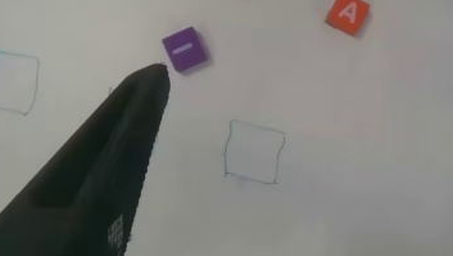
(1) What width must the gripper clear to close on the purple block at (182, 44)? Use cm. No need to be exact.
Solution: 3 centimeters
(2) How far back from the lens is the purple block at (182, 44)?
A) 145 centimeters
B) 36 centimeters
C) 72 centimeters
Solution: B) 36 centimeters
